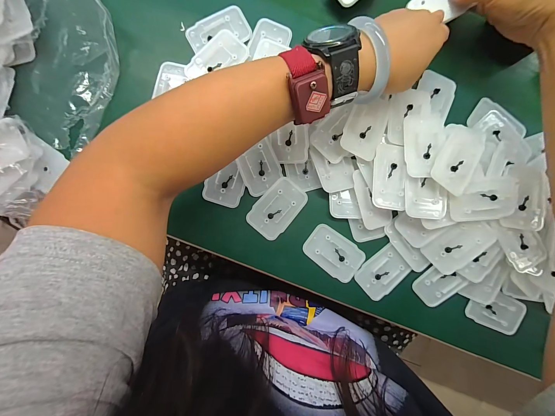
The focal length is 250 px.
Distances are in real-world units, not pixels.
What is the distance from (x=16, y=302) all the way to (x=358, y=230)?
28.4cm

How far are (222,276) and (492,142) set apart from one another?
44.4 cm

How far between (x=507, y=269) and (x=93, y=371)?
1.278 feet

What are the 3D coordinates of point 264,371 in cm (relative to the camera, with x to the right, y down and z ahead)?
(-0.9, 11.9, 18.5)

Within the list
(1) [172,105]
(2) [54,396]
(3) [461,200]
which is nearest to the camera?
(2) [54,396]

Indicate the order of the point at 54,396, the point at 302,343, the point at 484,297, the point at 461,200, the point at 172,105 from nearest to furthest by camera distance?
the point at 54,396 < the point at 172,105 < the point at 302,343 < the point at 461,200 < the point at 484,297

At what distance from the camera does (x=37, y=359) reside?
11.0 cm

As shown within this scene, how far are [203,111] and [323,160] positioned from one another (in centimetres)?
15.4

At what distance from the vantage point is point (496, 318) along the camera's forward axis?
30.9cm

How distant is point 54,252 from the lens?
130mm

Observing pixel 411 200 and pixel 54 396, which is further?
pixel 411 200

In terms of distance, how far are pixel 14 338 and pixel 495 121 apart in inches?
17.22

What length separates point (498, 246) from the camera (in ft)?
0.923

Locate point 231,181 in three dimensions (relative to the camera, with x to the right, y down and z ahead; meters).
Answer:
(-0.053, -0.031, 0.294)

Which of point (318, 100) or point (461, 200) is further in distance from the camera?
point (461, 200)

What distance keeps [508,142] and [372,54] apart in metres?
0.210

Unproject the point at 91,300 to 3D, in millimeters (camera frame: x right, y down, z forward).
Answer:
(-93, 46, 128)

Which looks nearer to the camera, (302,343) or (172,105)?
(172,105)

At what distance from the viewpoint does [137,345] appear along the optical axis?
0.481 ft

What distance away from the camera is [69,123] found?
0.284 meters

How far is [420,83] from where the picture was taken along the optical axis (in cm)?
30.3

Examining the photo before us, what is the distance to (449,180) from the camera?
26.0cm

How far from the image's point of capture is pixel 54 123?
11.17 inches
